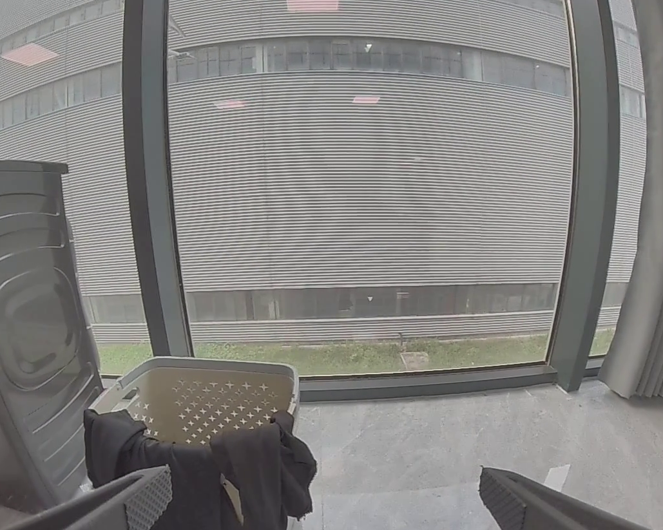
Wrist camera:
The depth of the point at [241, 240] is 41.7 inches.
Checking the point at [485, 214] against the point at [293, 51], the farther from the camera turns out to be the point at [485, 214].
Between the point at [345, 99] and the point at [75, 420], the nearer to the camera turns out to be the point at [75, 420].
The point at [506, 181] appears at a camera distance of 42.2 inches.
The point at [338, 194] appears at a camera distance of 41.3 inches.
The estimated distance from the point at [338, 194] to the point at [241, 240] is 13.4 inches.
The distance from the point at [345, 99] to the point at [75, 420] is 46.9 inches.
